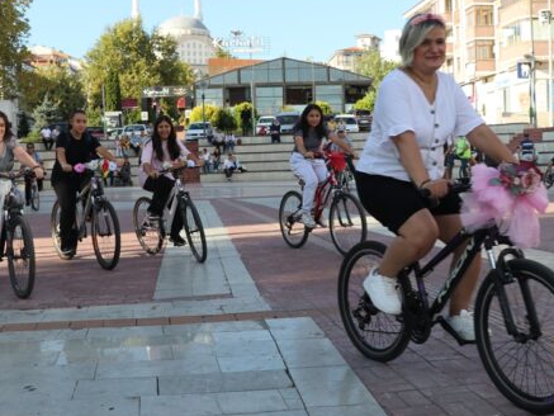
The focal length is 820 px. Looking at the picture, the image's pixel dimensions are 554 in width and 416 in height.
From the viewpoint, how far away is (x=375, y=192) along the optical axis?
4030mm

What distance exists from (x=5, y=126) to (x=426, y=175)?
5133 millimetres

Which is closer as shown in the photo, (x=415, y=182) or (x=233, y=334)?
(x=415, y=182)

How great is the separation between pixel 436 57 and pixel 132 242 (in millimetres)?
7741

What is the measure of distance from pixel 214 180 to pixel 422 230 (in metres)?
33.7

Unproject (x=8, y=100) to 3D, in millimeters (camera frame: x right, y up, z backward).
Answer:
(-14958, 5963, -45291)

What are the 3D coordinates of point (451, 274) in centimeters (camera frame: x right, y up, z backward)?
(83, -31, -392)

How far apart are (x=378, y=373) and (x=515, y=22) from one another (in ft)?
186

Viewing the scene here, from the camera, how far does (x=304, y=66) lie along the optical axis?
6376 cm

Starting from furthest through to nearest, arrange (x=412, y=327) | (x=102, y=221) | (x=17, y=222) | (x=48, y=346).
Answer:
(x=102, y=221) > (x=17, y=222) > (x=48, y=346) > (x=412, y=327)

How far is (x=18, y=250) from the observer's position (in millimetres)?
6940

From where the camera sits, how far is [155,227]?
9164 mm

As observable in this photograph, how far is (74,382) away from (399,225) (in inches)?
70.9

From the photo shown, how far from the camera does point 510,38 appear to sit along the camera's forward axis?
58.0 meters

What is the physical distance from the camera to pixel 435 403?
366cm

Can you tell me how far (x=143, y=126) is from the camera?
53.6 meters

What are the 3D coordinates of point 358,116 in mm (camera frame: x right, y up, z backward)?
(5217, 5921, -53154)

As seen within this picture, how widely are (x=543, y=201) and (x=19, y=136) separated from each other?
58.8 meters

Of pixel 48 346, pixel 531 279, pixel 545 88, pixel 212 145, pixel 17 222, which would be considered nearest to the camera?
pixel 531 279

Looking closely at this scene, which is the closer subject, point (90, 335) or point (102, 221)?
point (90, 335)

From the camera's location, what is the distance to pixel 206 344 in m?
4.89

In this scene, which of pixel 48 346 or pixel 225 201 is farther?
pixel 225 201

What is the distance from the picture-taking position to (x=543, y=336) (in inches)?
133
